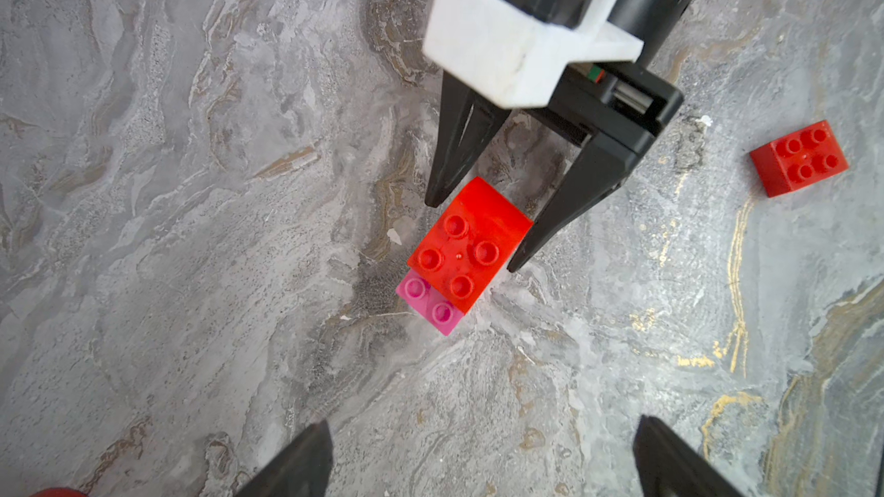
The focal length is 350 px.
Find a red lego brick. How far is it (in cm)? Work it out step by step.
Location: (799, 159)
Edges: (788, 135), (809, 184)
Size in the image = √((809 − 788)² + (184 − 135)²) = 53 px
Real size ≈ 3.1 cm
Distance from the camera = focal length × real size / size in the image = 350 × 3.1 / 53 = 20.5 cm
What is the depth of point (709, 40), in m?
0.240
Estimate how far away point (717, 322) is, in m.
0.223
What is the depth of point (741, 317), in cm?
22.2
